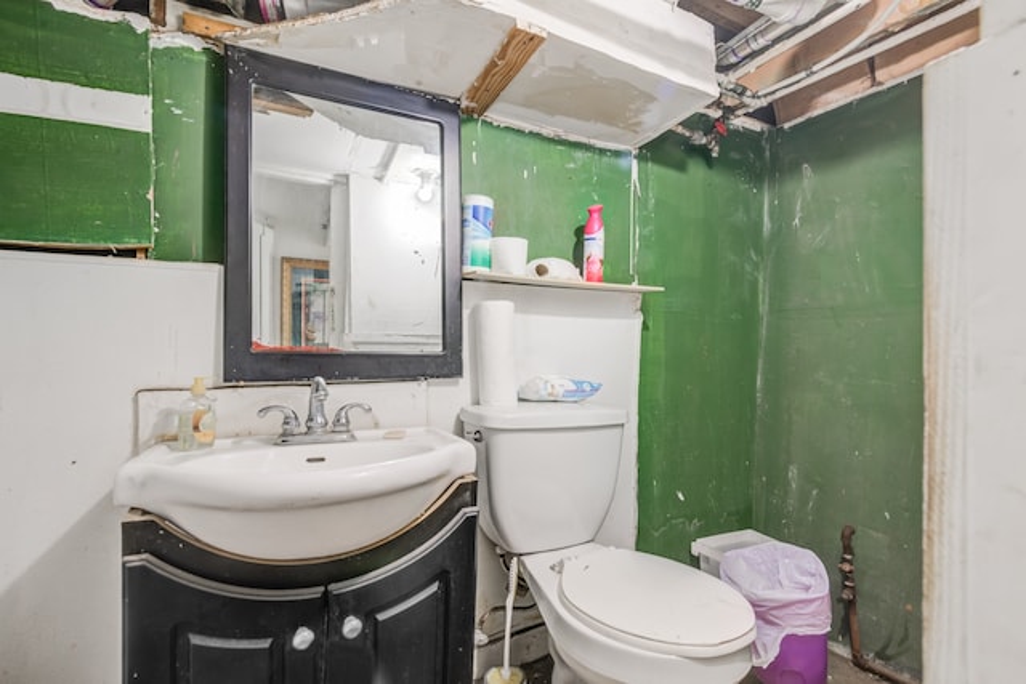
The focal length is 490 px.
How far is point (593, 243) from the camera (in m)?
1.48
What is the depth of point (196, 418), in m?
0.99
